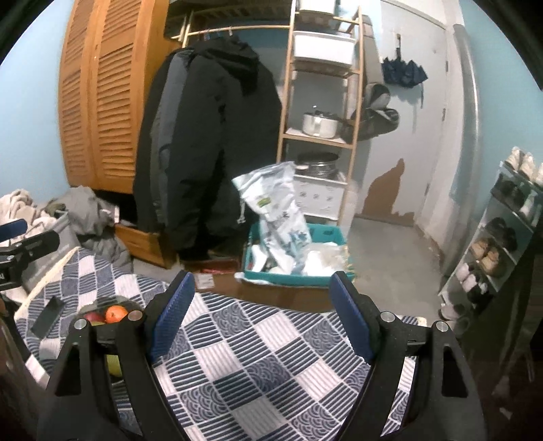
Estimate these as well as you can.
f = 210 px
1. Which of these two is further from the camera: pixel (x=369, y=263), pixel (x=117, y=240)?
Pixel (x=369, y=263).
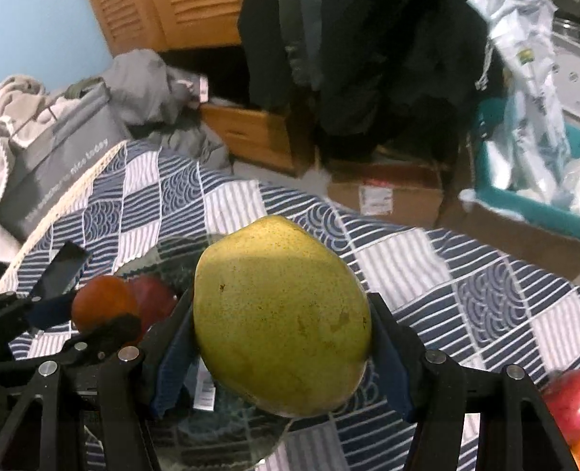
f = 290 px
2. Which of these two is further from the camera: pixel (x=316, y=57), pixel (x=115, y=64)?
Pixel (x=115, y=64).
